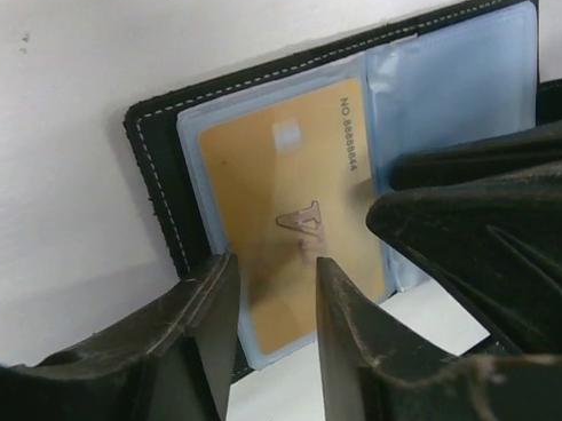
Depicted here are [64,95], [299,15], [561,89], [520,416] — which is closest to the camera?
[520,416]

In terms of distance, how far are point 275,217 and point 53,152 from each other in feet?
0.219

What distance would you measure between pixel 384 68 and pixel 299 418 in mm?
143

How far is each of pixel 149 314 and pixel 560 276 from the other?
104mm

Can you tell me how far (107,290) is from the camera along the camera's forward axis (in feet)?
0.485

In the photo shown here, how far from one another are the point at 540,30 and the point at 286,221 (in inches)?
5.11

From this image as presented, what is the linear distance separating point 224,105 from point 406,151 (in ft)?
0.229

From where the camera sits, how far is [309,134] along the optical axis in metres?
0.153

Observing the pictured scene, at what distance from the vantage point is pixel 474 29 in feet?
0.556

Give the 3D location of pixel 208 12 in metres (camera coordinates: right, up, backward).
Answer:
(-0.019, 0.054, -0.134)

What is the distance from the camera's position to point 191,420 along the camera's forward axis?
85 mm

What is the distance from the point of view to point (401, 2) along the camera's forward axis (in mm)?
160

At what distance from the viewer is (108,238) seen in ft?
0.467

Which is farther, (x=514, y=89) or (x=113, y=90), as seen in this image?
(x=514, y=89)

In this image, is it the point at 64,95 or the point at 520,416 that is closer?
the point at 520,416

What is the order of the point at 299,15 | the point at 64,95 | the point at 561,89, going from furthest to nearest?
the point at 561,89 → the point at 299,15 → the point at 64,95

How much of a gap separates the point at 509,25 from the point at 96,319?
0.173 metres

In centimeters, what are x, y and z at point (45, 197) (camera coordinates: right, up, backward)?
(-6.2, 0.3, -13.1)

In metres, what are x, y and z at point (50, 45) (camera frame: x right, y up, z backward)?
(-0.055, 0.040, -0.120)

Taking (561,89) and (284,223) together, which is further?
(561,89)

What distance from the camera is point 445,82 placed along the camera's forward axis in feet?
0.562

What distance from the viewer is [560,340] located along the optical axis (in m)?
0.136

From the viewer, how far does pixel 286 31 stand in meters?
0.146
